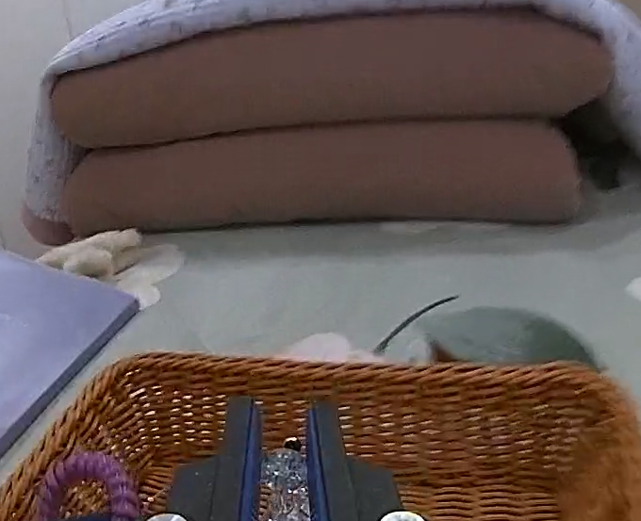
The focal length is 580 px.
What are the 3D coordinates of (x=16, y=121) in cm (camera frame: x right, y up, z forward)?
(-79.8, 37.4, 135.0)

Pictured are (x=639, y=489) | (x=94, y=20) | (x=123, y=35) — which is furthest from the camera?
(x=94, y=20)

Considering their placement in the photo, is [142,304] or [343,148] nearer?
[142,304]

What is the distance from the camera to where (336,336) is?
1.450 ft

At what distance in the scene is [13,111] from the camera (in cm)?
133.7

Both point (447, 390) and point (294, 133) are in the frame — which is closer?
point (447, 390)

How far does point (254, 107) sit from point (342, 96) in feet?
0.31

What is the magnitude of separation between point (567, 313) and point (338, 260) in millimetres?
223

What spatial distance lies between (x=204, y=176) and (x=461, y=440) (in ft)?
1.44

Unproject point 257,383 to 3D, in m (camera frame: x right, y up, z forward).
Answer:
(-0.033, -0.067, 0.307)

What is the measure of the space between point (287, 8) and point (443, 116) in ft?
0.63

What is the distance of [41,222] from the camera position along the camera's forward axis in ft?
2.46

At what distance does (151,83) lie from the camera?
60.0 centimetres

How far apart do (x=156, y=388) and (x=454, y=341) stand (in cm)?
21.2

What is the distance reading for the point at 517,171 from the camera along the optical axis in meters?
0.55

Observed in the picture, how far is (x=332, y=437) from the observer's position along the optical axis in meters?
0.11

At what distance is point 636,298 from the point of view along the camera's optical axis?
0.42 metres

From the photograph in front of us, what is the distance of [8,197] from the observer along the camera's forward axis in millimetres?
1335

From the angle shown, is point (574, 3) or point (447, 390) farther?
point (574, 3)

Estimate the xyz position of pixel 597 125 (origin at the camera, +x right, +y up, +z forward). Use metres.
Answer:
(0.323, 0.156, 0.607)

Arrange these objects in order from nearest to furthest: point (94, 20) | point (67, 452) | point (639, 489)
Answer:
point (639, 489)
point (67, 452)
point (94, 20)

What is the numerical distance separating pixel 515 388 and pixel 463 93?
1.184ft

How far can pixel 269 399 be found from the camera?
30.6cm
